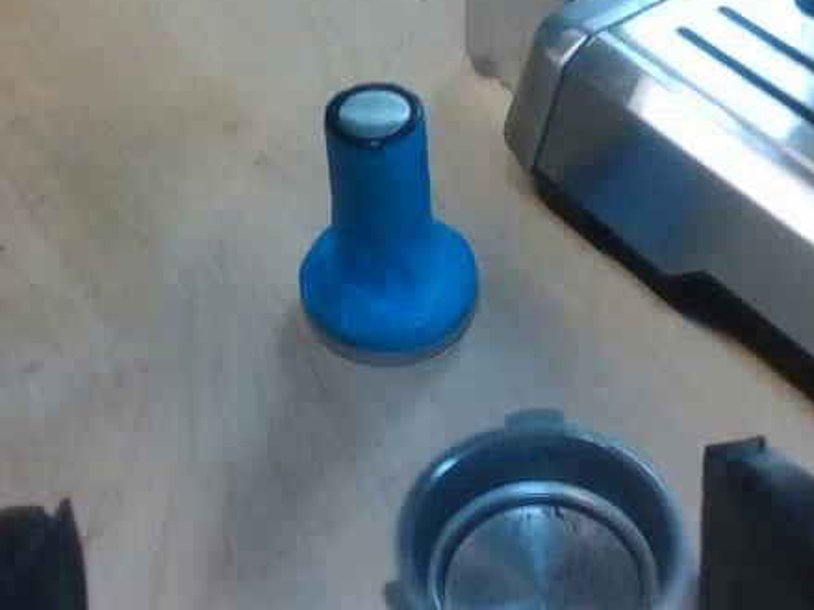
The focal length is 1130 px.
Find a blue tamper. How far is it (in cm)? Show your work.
Pixel: (384, 228)
Edge pixels: (389, 84), (389, 360)
Apparent span = 360 - 84 = 276 px
Real span ~ 7.5 cm
Depth = focal length * real span / apparent span = 1130 * 7.5 / 276 = 30.7 cm
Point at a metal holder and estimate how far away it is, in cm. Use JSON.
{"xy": [542, 571], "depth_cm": 24.8}
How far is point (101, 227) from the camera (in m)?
0.36
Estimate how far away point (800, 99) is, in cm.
29.0
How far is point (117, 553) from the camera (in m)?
0.28
